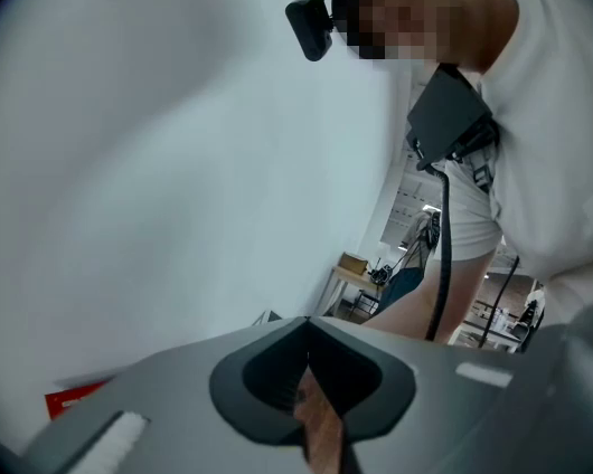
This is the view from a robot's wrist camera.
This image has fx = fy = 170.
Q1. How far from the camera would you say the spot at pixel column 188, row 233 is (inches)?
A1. 9.9 inches

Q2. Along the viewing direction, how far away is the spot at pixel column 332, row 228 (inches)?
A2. 34.2 inches

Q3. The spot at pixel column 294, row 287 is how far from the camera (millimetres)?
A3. 706 millimetres

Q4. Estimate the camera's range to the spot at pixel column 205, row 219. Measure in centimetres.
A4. 26.9 centimetres

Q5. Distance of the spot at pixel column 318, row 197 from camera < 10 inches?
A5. no

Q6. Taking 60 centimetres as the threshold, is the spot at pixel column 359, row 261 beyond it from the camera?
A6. yes

